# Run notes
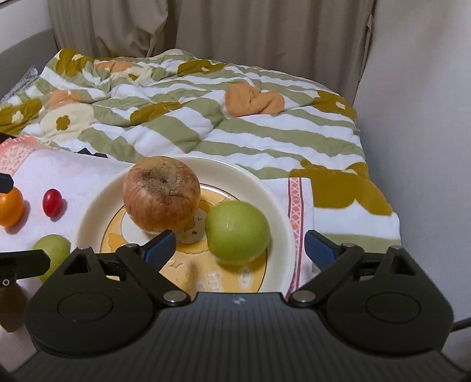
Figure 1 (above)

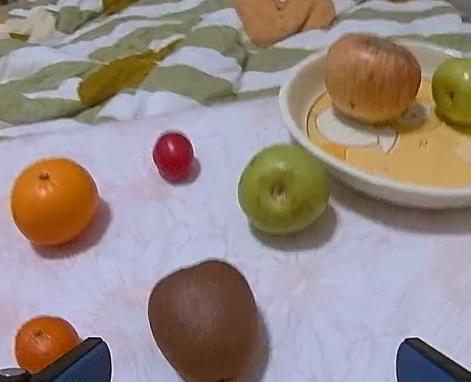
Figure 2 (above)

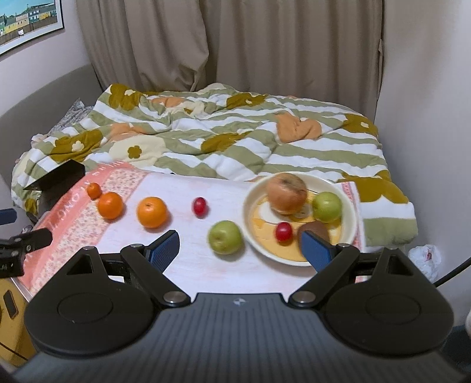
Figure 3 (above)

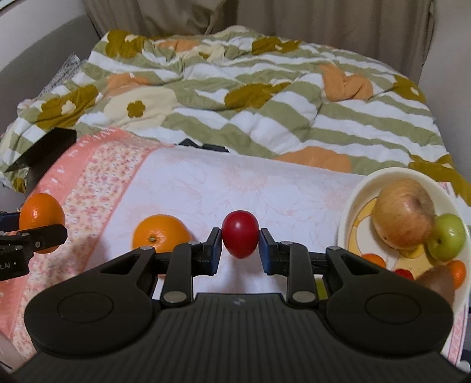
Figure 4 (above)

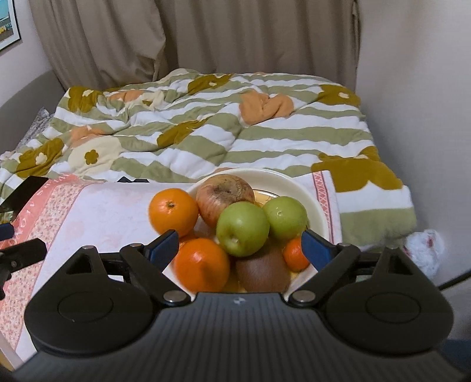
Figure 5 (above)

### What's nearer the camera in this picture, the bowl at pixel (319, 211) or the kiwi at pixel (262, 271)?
The kiwi

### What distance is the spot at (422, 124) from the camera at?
518 millimeters

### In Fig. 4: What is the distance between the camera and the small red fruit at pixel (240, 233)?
131 millimeters

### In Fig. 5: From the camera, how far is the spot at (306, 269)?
222 millimeters

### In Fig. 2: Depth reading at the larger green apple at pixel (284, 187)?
272 millimeters

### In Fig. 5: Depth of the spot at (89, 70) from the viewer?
1186 millimeters

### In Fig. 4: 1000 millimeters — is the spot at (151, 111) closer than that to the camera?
Yes

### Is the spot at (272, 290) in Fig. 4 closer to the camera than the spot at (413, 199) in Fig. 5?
Yes

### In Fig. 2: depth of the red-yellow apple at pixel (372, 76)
322 millimeters

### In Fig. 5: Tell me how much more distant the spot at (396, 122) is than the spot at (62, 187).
303 millimeters

